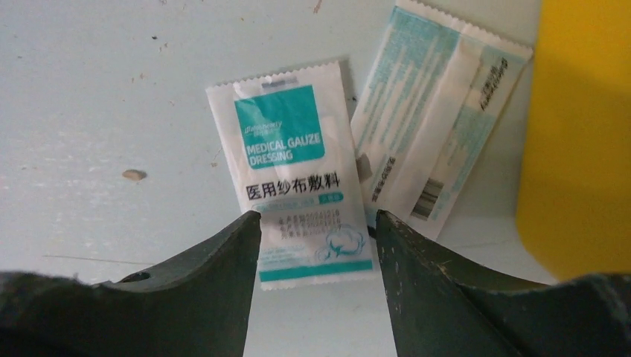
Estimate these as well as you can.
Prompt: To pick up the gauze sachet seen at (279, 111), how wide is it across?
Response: ~58 mm

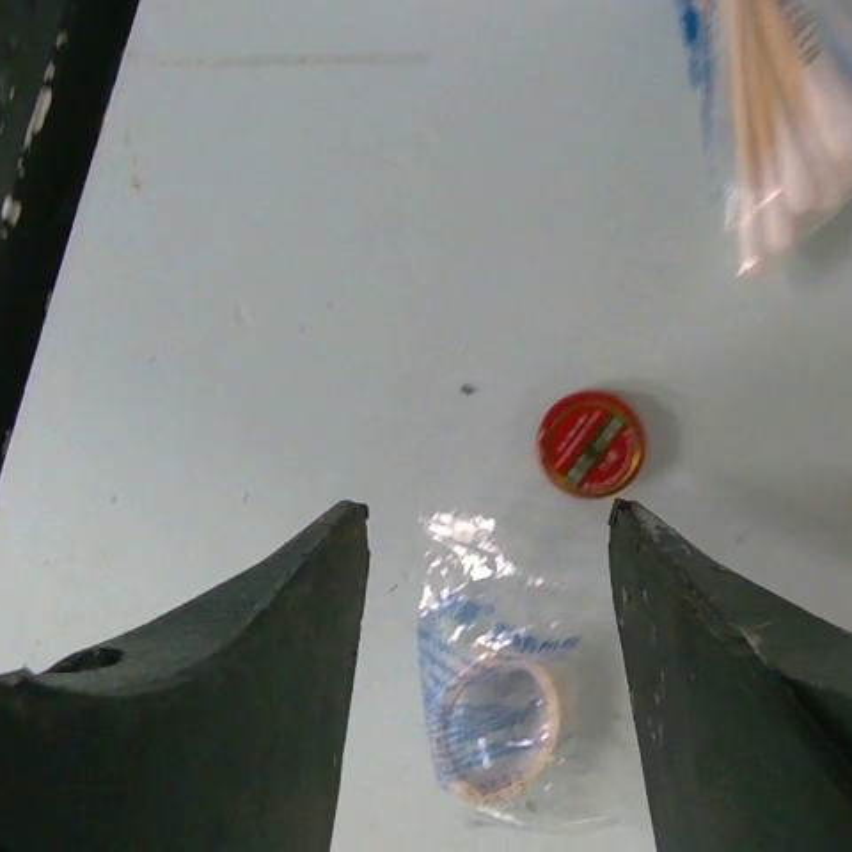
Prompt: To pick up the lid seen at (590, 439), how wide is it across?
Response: ~25 mm

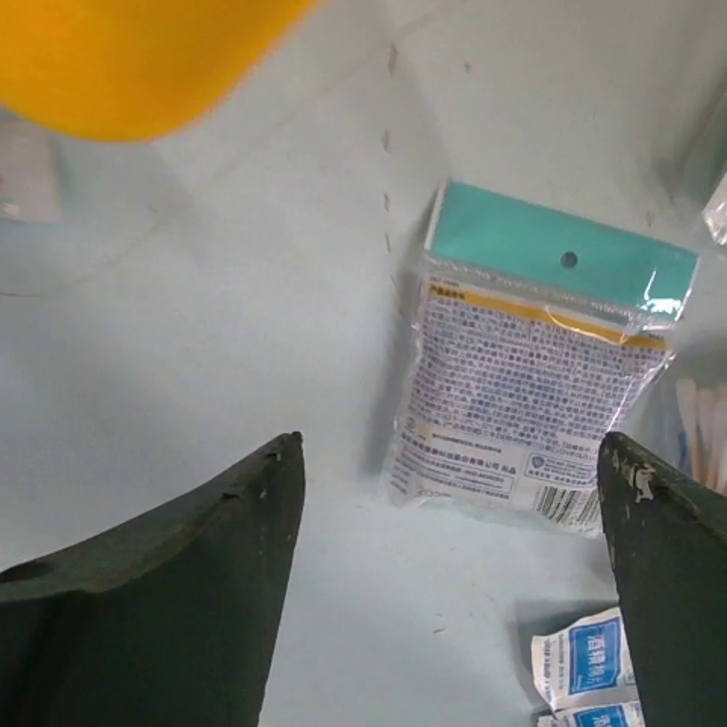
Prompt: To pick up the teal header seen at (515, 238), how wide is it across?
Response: ~21 mm

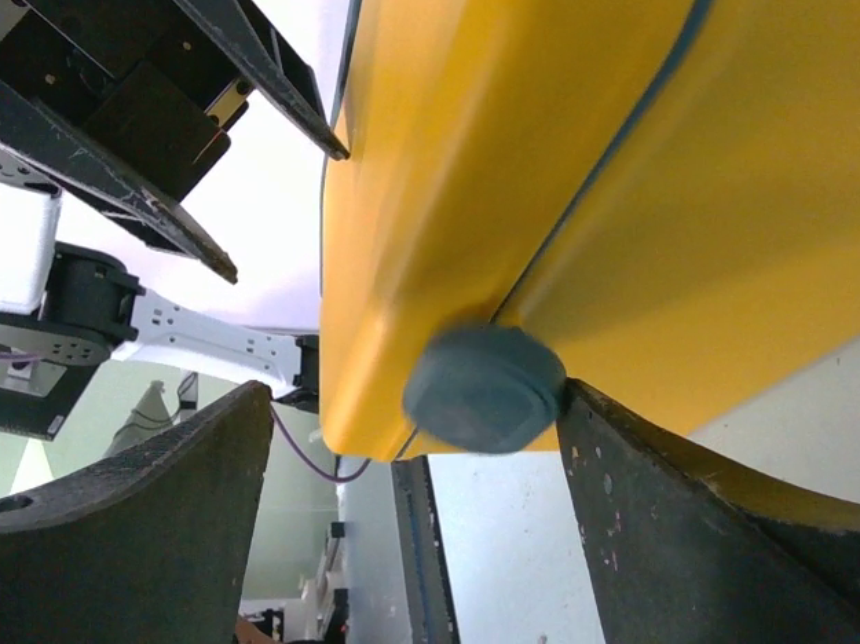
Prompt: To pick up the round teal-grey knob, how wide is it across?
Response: ~35 mm

